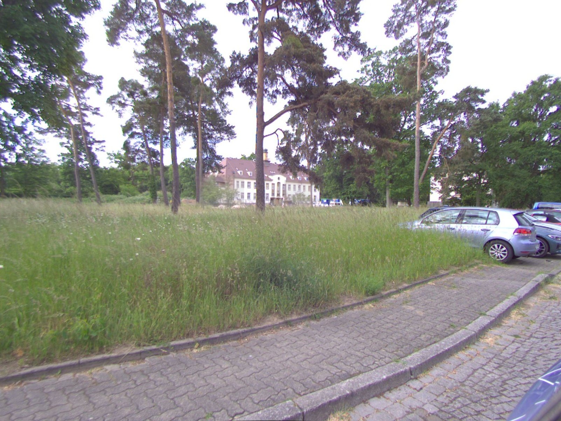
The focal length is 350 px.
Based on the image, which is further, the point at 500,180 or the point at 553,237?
the point at 500,180

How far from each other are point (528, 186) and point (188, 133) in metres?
63.0

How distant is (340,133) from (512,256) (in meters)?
8.77

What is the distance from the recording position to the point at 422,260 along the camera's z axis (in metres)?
6.91

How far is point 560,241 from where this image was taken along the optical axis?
1083 centimetres

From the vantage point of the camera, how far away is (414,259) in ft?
22.0

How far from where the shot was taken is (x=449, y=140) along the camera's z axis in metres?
56.8

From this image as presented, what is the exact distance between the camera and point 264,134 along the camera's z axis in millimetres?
16362

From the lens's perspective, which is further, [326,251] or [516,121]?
[516,121]

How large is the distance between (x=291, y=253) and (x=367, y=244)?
194 centimetres

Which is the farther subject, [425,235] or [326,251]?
[425,235]

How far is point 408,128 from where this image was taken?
56700 mm

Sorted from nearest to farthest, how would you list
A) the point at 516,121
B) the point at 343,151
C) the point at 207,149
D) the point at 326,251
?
the point at 326,251, the point at 343,151, the point at 207,149, the point at 516,121

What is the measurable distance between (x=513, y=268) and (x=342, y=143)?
9298 mm

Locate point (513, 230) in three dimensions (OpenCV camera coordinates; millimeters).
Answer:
(6122, 496, 9370)

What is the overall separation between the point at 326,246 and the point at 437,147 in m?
57.5

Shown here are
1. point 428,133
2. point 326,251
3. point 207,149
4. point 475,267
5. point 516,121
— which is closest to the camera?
point 326,251

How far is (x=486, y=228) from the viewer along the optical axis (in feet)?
31.2

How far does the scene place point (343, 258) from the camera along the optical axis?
6.35 meters

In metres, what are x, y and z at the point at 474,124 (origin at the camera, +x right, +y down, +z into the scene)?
(28.49, -12.24, 51.99)

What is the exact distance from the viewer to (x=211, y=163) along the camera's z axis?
52.9 m

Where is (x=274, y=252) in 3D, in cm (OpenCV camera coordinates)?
(-11, 62, 535)

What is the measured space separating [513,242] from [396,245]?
4675mm
